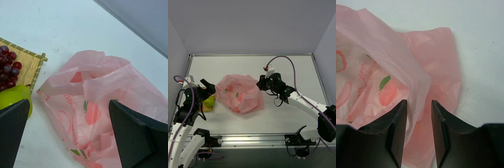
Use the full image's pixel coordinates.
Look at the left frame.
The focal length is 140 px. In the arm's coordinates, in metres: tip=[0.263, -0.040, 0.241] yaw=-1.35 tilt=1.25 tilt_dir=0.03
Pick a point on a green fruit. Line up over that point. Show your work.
Green fruit: at (10, 99)
Spot straight below the gripper: (26, 117)
Gap right in the image ≈ -0.047 m
Gap up in the image ≈ 0.025 m
Image right, in the arm's axes = (cos(yaw), sin(yaw)) = (cos(-1.35), sin(-1.35)) = (0.219, -0.976)
Image up, in the arm's axes = (-sin(yaw), cos(yaw)) = (0.976, 0.219)
Move = gap right × image right + gap up × image up = -0.047 × (0.219, -0.976) + 0.025 × (0.976, 0.219) = (0.014, 0.051) m
Target = tip + move = (0.263, -0.040) + (0.014, 0.051) = (0.277, 0.011) m
Distance to move = √(0.014² + 0.051²) = 0.053 m
Lined up before moving (within 0.02 m)? 0.053 ≥ 0.02, so no
